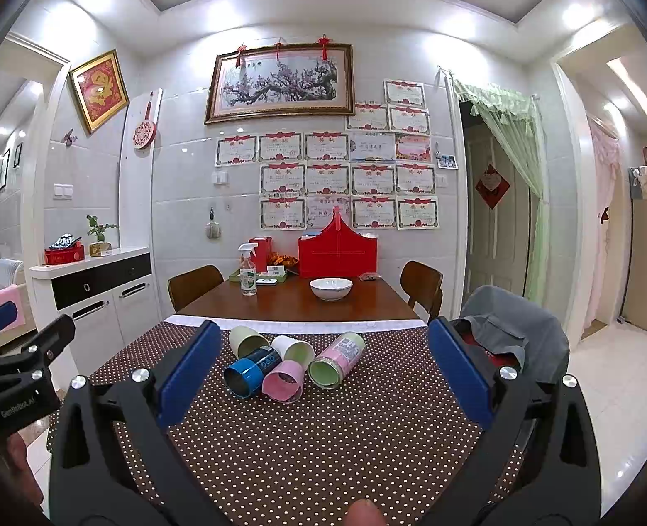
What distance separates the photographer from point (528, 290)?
1674 mm

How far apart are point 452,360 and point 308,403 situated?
0.401 meters

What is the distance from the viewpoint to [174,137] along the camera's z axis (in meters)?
1.423

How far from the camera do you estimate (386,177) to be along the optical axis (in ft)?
4.822

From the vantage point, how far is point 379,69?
1330 mm

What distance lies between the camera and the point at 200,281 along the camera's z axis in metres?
1.168

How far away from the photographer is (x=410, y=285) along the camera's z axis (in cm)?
128.9

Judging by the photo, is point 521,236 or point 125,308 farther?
point 521,236

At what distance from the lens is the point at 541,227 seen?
4.804 feet

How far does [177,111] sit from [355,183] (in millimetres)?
1390

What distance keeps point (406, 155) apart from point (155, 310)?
6.680 feet

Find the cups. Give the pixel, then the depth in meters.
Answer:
(284, 366), 0.441 meters

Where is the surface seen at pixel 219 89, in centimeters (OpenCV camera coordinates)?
(-71.5, -117.2, 135.2)

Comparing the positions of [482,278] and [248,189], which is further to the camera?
[482,278]

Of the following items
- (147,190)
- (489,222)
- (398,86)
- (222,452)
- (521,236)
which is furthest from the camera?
(489,222)

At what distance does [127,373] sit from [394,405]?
0.567 metres

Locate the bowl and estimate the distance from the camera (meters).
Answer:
[331,288], 1.058 meters

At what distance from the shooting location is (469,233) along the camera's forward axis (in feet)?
7.717

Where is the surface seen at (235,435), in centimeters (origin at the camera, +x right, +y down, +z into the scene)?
(-13.7, 27.4, 32.0)
